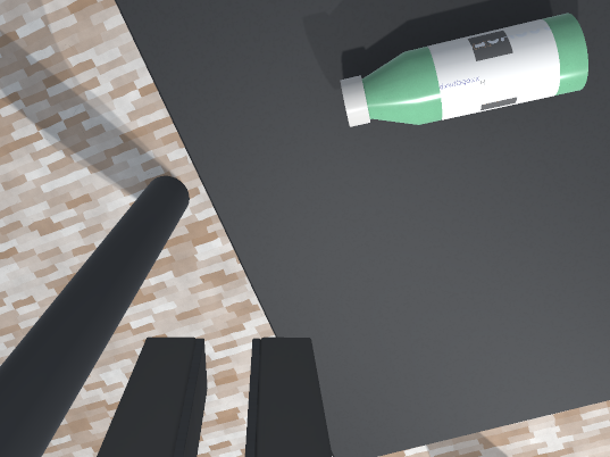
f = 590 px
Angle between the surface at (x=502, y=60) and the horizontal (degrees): 23°
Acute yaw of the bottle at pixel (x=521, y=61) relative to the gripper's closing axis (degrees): 14°
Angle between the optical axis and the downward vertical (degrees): 25°
